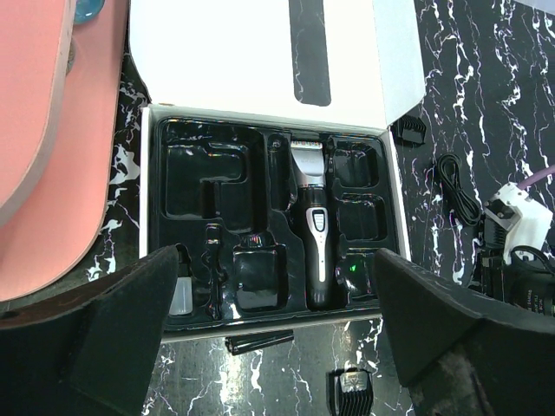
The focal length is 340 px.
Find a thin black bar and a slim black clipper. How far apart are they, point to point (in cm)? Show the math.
Thin black bar: pixel (260, 341), depth ≈ 34.9 cm
Slim black clipper: pixel (314, 235), depth ≈ 34.5 cm
Gap in the image plane ≈ 12.3 cm
Depth gap = 34.9 − 34.5 = 0.4 cm
Straight-line distance = √(gap in the image plane² + depth gap²) = √(12.3² + 0.4²) = 12.3 cm
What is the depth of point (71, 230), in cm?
29.4
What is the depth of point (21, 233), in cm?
27.9
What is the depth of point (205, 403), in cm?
32.6
